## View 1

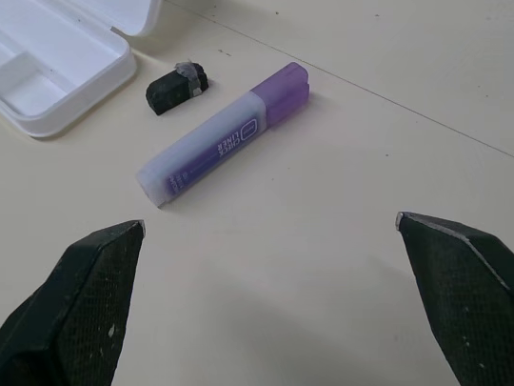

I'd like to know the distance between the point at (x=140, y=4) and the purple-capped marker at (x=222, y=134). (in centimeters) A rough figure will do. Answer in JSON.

{"estimate_cm": 11}

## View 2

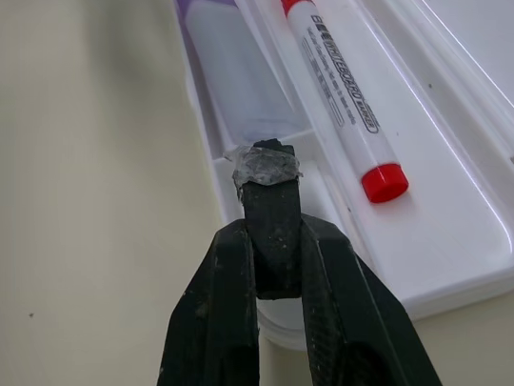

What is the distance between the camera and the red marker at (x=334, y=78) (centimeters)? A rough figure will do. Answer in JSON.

{"estimate_cm": 14}

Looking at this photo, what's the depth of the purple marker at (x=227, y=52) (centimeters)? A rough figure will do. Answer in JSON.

{"estimate_cm": 15}

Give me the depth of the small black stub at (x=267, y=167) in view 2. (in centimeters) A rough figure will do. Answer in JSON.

{"estimate_cm": 9}

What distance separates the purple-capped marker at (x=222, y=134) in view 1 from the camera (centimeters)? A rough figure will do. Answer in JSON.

{"estimate_cm": 20}

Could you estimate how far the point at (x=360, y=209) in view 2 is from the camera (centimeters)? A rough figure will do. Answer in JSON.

{"estimate_cm": 13}

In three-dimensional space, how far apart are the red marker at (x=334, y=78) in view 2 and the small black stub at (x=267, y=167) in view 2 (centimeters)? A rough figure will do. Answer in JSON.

{"estimate_cm": 7}

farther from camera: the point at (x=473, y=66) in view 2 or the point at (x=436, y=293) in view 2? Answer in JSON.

{"estimate": "point at (x=473, y=66) in view 2"}

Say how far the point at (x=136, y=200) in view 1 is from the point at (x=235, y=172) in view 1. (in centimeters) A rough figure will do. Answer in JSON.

{"estimate_cm": 6}

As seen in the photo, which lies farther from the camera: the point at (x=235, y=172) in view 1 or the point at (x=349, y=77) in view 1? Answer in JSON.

{"estimate": "point at (x=349, y=77) in view 1"}

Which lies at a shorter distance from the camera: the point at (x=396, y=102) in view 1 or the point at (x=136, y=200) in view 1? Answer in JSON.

{"estimate": "point at (x=136, y=200) in view 1"}

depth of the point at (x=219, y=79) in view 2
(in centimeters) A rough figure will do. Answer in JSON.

{"estimate_cm": 15}

